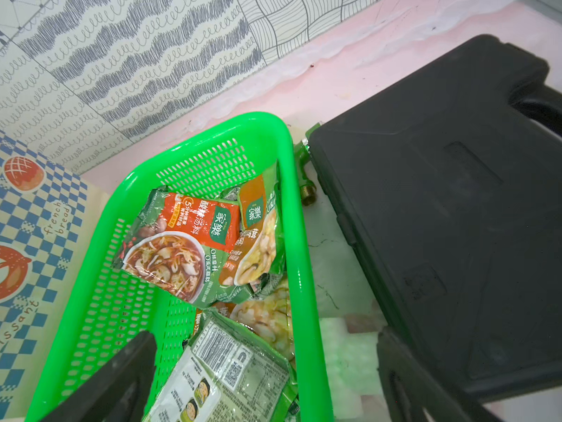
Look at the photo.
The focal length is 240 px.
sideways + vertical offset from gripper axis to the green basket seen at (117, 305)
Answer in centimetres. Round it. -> 17 centimetres to the left, 14 centimetres down.
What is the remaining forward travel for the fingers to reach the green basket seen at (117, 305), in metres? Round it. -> Approximately 0.14 metres.
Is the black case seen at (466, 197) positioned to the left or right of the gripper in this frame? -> Right.
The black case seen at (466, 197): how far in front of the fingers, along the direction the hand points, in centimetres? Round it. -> Approximately 9 centimetres.
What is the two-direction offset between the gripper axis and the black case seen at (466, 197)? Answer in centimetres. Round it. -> 14 centimetres to the right, 2 centimetres up.
